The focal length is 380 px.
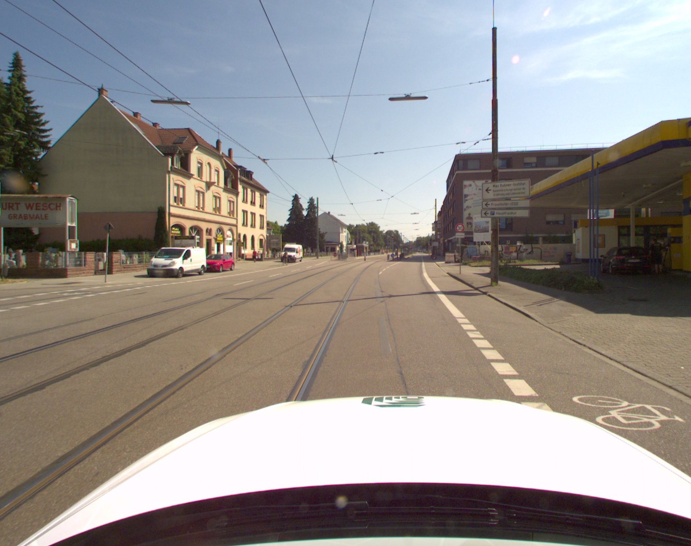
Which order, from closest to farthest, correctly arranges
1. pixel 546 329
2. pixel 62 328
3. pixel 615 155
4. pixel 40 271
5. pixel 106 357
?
pixel 106 357
pixel 546 329
pixel 62 328
pixel 615 155
pixel 40 271

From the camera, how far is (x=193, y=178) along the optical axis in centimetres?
4226

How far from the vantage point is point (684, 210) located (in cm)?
1577

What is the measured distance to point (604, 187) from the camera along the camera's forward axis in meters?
19.8

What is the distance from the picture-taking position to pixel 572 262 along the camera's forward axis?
29.8 metres

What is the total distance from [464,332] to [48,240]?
145 ft

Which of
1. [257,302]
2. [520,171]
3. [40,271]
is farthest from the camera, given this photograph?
[520,171]

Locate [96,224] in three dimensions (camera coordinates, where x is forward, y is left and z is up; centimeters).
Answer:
(3854, 2318, 459)

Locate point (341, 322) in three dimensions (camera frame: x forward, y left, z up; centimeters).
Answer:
(824, 5, -104)

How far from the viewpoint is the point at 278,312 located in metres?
9.81

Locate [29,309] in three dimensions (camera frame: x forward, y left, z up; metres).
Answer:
(11.09, 8.20, -0.92)

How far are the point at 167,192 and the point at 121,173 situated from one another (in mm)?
4543

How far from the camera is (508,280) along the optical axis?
18.4 metres

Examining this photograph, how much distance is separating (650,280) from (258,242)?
54.3 metres

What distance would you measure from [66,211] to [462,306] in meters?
23.4

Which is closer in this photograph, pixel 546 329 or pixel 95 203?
pixel 546 329

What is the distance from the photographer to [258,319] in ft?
29.1

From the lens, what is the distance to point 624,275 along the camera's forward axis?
1776 cm

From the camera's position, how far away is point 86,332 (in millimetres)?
7862

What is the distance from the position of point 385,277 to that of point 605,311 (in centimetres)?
1404

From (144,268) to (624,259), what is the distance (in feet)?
102

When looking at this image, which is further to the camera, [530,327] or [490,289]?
[490,289]
